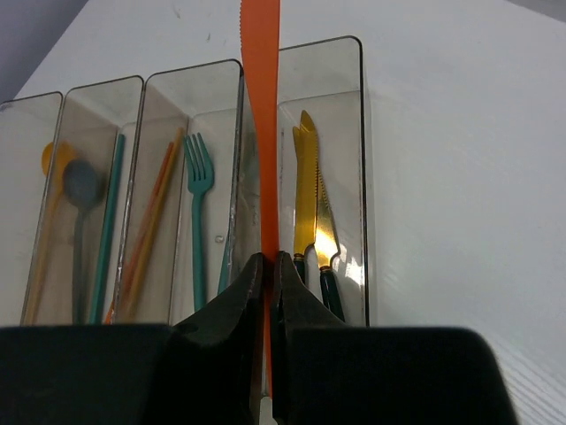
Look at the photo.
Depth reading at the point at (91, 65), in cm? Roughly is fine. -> About 37 cm.
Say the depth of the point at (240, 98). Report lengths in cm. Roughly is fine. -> Around 23 cm.
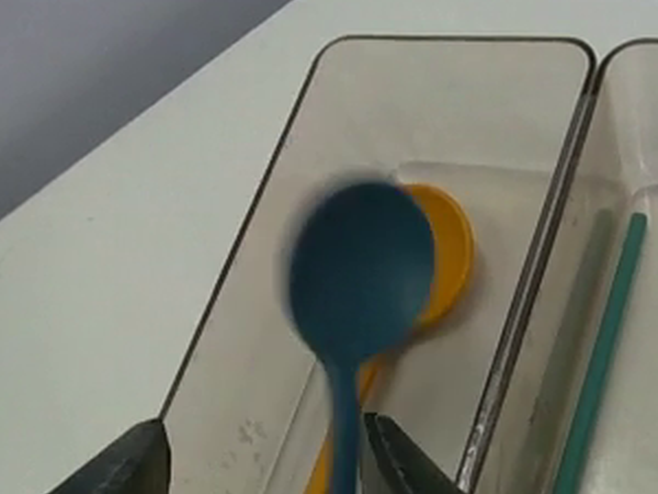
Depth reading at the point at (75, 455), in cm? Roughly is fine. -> About 28 cm.
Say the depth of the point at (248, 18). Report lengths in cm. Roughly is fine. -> Around 38 cm.
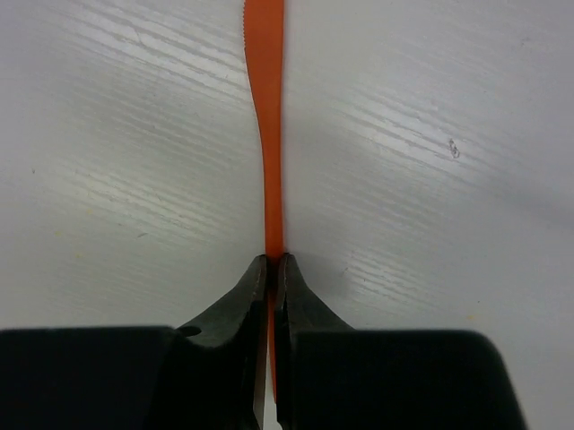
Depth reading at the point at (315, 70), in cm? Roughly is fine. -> About 13 cm.
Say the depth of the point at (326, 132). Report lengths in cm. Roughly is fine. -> Around 14 cm.
